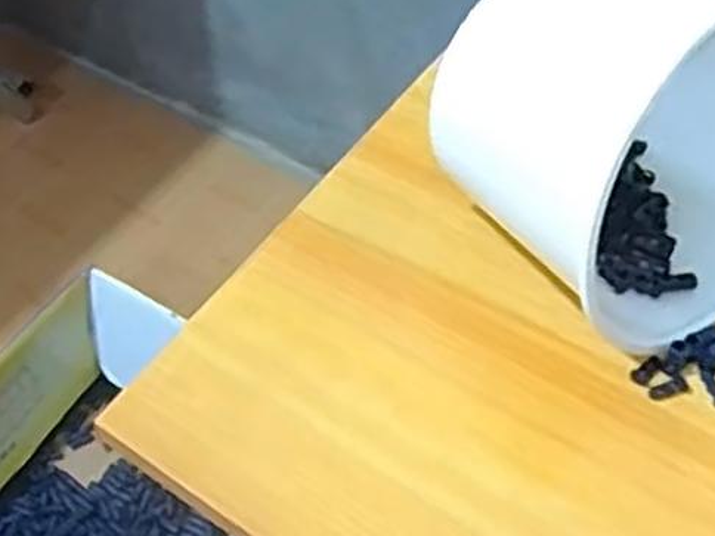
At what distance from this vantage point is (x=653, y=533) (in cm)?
43.9

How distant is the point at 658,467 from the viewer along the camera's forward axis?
0.456m

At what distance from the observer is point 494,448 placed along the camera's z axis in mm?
456

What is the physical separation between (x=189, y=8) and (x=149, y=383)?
823mm

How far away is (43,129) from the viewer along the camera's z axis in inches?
51.92

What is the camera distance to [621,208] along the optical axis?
51.9cm

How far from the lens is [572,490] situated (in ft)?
1.465

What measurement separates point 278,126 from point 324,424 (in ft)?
2.674

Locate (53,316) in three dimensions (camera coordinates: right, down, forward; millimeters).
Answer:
(-277, 45, 903)

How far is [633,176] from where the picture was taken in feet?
1.712

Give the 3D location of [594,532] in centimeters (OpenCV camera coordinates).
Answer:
(9.1, 10.3, 43.7)

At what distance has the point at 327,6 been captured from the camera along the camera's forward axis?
1063 millimetres

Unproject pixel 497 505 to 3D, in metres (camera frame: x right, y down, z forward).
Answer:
(0.055, 0.096, 0.442)

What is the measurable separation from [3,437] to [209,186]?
45.2cm

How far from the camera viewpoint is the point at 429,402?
0.464 m
